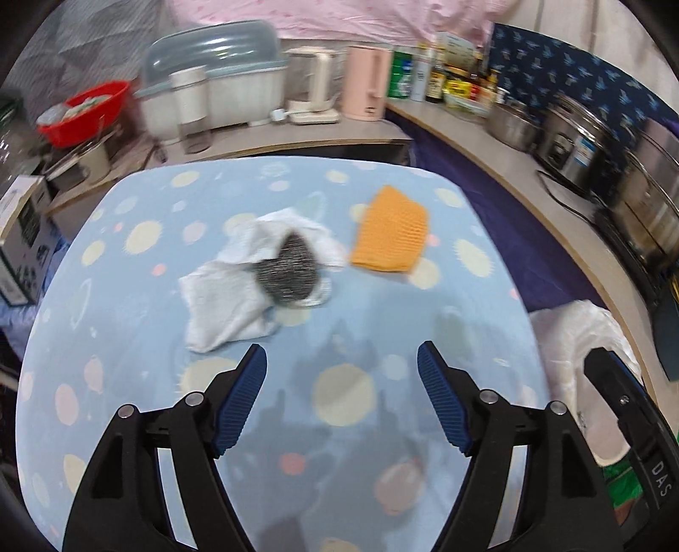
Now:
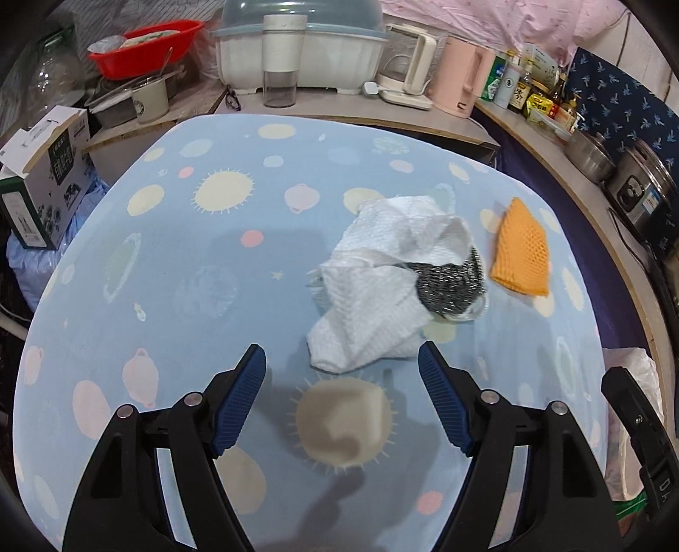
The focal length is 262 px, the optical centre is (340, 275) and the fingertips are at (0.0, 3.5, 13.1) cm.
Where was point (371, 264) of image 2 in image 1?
[212, 271]
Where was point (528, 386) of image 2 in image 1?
[398, 357]
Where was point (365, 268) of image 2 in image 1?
[205, 275]
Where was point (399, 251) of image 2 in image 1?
[247, 257]
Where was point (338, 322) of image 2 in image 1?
[194, 315]
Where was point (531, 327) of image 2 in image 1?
[402, 301]
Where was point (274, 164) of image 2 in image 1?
[179, 209]
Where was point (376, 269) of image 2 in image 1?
[214, 274]
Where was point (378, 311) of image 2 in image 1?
[224, 305]
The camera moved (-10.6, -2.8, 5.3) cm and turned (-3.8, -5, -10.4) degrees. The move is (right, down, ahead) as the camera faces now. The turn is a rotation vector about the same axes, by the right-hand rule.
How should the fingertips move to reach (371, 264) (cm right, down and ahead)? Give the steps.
In image 1: (212, 271)
Lens distortion: too large to triangulate
Estimated depth ≈ 16.4 cm
Right of the camera = (x - centre x) × depth / focal length = (371 - 340) × 16.4 / 262 = 1.9 cm
Down from the camera = (y - centre y) × depth / focal length = (264 - 275) × 16.4 / 262 = -0.7 cm
Offset = (right, down, depth) - fingertips = (1.9, -0.7, 16.4) - (0.0, 3.5, 13.1) = (1.9, -4.2, 3.3) cm
Between the fingers? no
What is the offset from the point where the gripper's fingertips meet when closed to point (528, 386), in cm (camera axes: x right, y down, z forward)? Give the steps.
In image 1: (398, 357)
Lens distortion: too large to triangulate
Estimated depth ≈ 17.0 cm
Right of the camera ≈ 16.5 cm
Down from the camera ≈ 9.7 cm
Offset = (right, down, depth) - fingertips = (16.5, 9.7, 17.0) - (0.0, 3.5, 13.1) = (16.5, 6.2, 3.9) cm
Between the fingers? no
